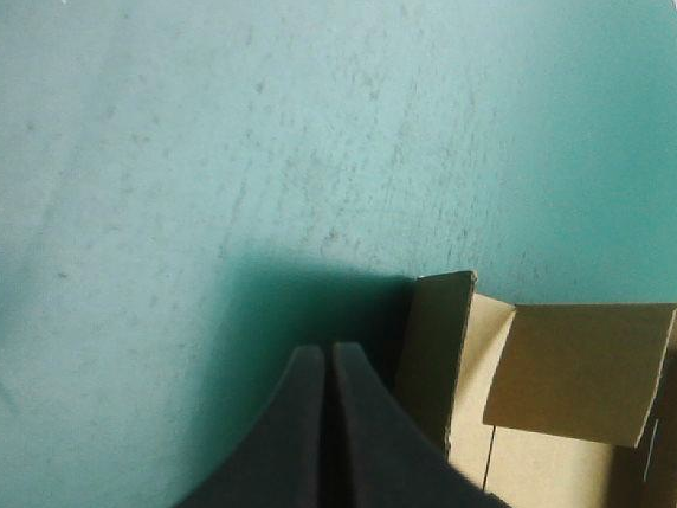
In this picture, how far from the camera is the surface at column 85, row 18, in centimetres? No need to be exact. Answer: 20
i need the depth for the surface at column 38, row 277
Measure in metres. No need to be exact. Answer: 0.20
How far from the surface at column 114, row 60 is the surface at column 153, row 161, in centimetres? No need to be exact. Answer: 4
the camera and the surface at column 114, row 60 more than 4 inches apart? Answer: yes
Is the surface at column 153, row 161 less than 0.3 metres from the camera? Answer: yes
